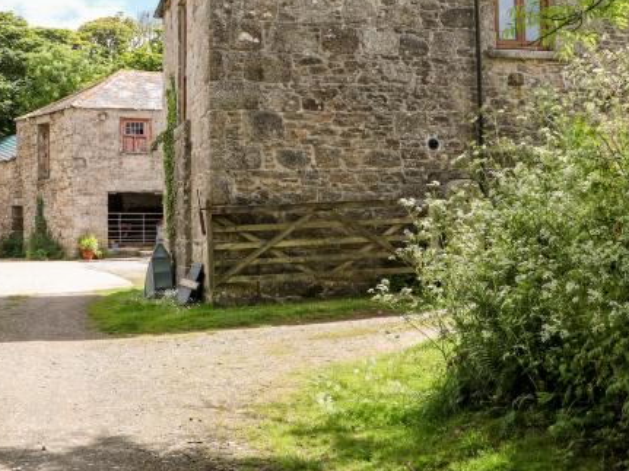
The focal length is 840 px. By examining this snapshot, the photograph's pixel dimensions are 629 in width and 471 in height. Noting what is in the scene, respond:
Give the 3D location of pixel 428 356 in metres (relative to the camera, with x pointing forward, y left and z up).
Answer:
(7.65, -1.00, -1.07)

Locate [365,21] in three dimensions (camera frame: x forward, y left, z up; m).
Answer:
(13.51, -0.83, 3.47)

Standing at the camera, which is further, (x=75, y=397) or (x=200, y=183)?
(x=200, y=183)

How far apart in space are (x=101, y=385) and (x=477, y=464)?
4.09 meters

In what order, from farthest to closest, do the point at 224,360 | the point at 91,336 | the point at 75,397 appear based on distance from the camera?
1. the point at 91,336
2. the point at 224,360
3. the point at 75,397

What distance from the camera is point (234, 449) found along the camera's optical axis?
561 centimetres

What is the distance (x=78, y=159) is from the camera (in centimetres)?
3031

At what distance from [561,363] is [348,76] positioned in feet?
29.7

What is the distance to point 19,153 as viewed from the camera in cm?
3348

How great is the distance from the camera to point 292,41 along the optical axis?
13165 mm

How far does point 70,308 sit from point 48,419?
337 inches

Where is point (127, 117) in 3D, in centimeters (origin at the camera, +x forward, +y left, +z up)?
(3102, 702, 443)

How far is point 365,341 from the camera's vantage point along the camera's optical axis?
937 centimetres

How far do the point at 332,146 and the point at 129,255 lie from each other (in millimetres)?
19537

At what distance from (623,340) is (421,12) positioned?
1045 cm

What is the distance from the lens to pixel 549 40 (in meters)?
5.79

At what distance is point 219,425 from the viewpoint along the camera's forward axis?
247 inches

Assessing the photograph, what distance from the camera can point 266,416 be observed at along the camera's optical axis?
6.47 meters

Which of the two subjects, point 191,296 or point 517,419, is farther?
point 191,296

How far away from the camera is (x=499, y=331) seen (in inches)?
221

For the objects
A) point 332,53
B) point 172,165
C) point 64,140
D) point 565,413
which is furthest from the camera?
point 64,140

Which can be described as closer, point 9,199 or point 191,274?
point 191,274

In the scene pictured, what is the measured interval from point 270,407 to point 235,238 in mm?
6312
